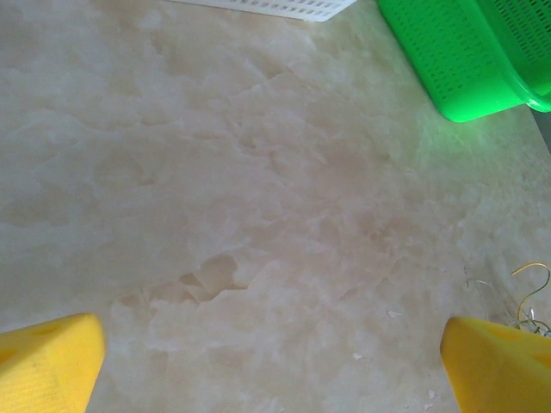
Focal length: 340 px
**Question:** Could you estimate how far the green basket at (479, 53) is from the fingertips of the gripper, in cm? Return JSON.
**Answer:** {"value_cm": 37}

